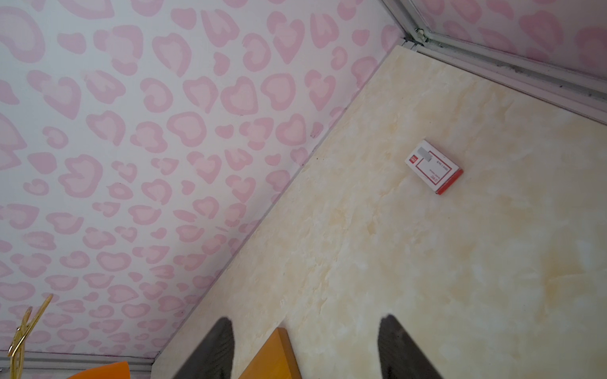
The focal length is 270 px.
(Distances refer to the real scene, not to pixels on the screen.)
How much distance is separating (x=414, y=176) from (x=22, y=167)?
69.1 centimetres

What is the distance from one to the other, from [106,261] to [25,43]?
45.9 centimetres

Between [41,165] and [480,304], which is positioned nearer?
[480,304]

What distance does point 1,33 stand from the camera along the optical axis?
1.258ft

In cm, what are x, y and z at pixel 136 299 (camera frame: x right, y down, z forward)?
(-46.8, 28.6, 75.3)

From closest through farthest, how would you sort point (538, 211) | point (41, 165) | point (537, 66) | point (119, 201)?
point (538, 211) < point (537, 66) < point (41, 165) < point (119, 201)

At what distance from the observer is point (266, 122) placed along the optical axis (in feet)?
1.849

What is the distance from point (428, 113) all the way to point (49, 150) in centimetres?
66.5

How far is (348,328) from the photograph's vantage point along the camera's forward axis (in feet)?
1.245

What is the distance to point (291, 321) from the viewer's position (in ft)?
1.535

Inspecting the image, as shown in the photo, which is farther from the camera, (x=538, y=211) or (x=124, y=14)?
(x=124, y=14)

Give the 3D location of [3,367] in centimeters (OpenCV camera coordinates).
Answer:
(-78.2, 43.2, 70.4)

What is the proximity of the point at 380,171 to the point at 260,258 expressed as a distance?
0.335 meters

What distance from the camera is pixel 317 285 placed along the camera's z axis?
0.451 meters

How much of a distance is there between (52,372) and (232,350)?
1062 millimetres

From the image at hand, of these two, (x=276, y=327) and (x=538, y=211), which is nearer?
(x=538, y=211)

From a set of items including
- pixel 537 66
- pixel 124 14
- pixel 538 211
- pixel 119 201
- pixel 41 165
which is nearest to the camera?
pixel 538 211

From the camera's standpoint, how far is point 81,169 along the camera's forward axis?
1.707 ft

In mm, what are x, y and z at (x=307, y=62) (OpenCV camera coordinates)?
(9, -233, 517)

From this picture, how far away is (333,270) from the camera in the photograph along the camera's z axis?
436 mm

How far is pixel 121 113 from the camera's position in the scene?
0.482 m

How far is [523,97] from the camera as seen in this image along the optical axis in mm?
307

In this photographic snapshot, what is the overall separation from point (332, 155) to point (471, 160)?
263 millimetres
